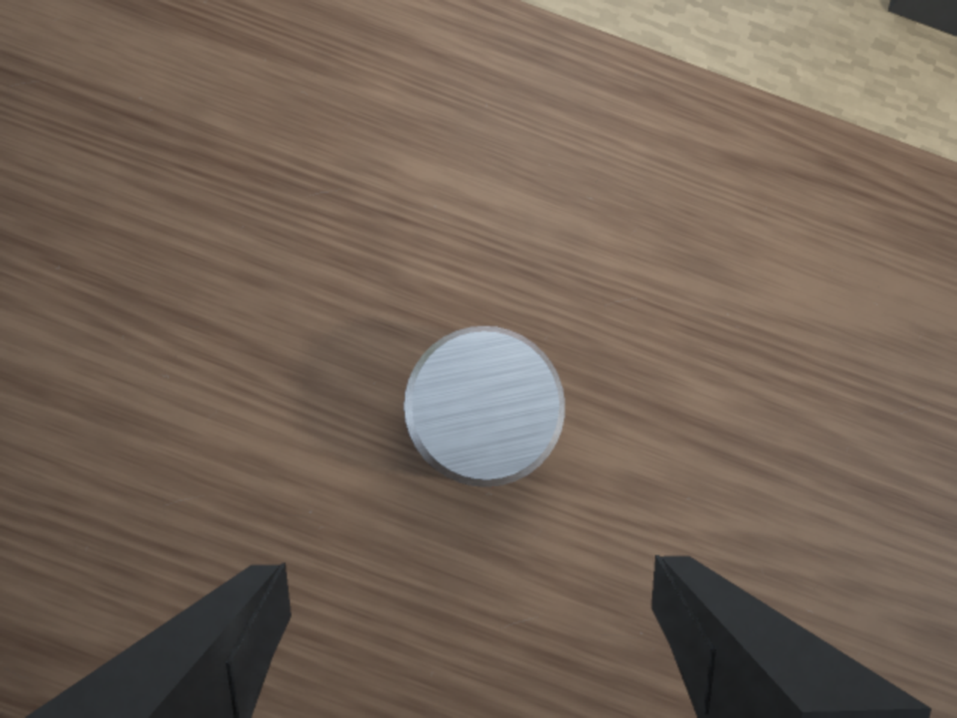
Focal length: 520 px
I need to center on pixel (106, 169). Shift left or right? left
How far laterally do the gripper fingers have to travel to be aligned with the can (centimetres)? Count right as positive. 0.8
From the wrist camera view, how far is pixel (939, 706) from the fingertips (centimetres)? 34.7
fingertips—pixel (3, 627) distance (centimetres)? 29.8
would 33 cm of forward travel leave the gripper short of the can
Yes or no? No
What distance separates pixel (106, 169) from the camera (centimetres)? 31.3
